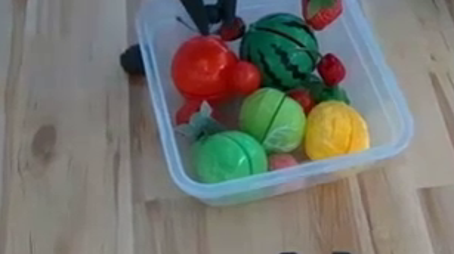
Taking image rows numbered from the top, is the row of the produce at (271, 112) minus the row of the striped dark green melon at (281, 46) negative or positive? positive
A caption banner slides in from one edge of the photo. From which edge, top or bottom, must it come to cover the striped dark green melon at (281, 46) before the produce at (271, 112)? top
